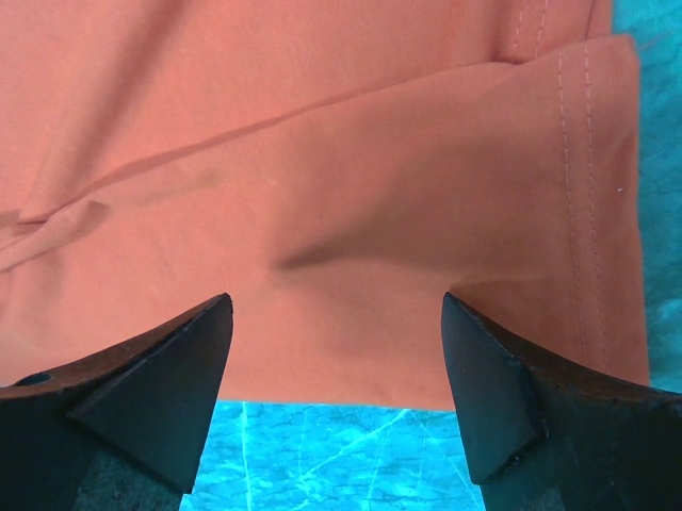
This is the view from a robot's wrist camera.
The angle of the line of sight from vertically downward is 32°.
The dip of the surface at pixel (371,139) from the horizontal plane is 1°.
